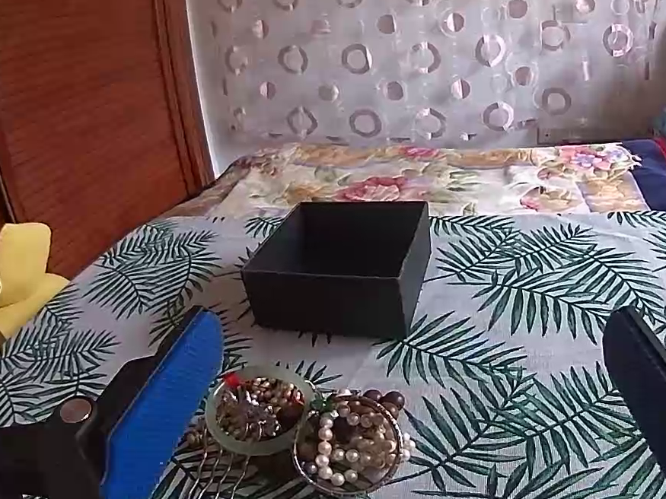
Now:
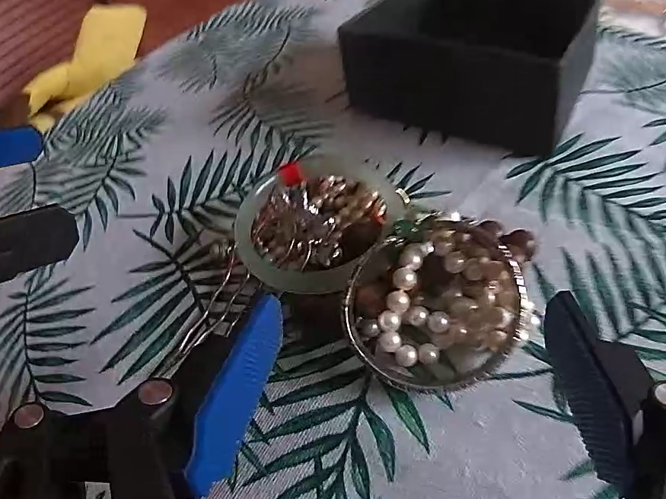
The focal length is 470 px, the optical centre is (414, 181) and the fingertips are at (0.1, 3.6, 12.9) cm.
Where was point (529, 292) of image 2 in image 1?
[405, 428]
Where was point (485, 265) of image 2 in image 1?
[372, 417]
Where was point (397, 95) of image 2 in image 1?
[290, 313]
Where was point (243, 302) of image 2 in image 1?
[222, 468]
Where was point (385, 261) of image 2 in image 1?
[310, 426]
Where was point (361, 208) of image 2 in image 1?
[284, 396]
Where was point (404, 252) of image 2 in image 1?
[321, 418]
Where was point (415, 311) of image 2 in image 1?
[336, 452]
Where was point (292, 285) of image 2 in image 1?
[255, 451]
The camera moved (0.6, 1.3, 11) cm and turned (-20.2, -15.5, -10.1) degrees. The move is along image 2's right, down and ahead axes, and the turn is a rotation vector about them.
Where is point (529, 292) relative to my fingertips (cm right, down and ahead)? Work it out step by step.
In image 1: (405, 428)
Lens distortion: too large to triangulate
Depth by eye ~ 17.9 cm
Right of the camera ~ 4.6 cm
Down from the camera ~ 4.4 cm
From the fingertips = (right, down, depth) - fingertips = (4.6, 4.4, 17.9) - (0.1, 3.6, 12.9) = (4.5, 0.8, 5.0) cm
Between the fingers? no
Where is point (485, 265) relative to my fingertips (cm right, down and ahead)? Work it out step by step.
In image 1: (372, 417)
Lens distortion: too large to triangulate
Depth by eye ~ 16.9 cm
Right of the camera = (x - centre x) * depth / focal length = (485 - 414) * 16.9 / 470 = 2.6 cm
Down from the camera = (y - centre y) * depth / focal length = (265 - 181) * 16.9 / 470 = 3.0 cm
From the fingertips = (right, down, depth) - fingertips = (2.6, 3.0, 16.9) - (0.1, 3.6, 12.9) = (2.5, -0.6, 4.0) cm
Between the fingers? no
